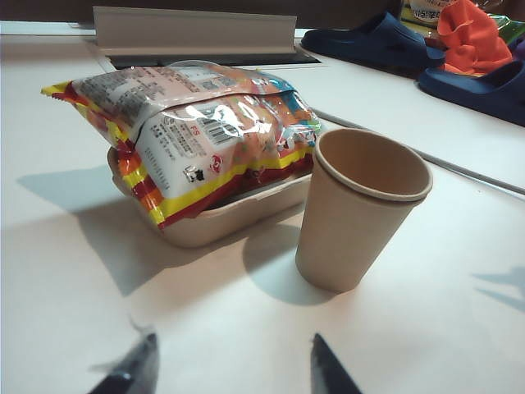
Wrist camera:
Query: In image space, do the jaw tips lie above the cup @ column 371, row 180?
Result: No.
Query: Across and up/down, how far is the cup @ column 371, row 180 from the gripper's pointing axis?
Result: 8.2 cm right, 4.1 cm down.
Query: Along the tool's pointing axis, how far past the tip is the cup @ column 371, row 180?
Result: ~18.1 cm.
